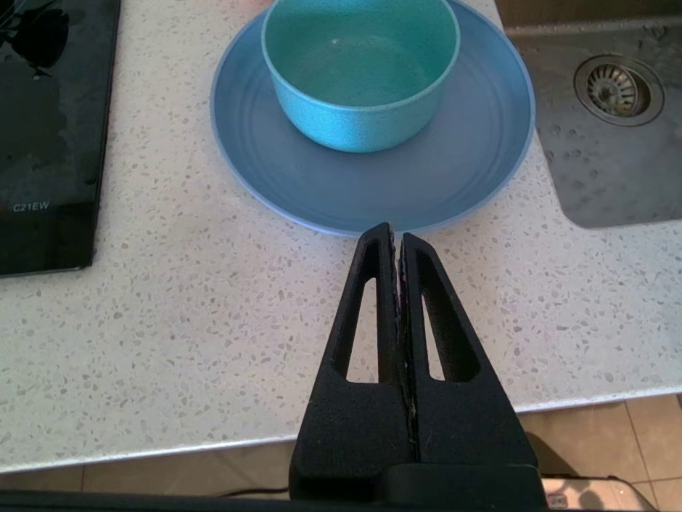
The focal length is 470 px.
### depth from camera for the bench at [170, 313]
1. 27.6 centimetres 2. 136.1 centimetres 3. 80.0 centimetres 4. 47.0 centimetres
1

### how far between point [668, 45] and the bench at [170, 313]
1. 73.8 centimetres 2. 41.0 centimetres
2

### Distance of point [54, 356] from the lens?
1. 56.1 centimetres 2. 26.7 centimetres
2

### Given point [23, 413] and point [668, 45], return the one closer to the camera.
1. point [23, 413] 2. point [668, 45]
1

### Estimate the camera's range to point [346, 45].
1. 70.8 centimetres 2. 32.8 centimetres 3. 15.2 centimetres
2

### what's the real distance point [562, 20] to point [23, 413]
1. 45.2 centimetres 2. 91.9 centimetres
1

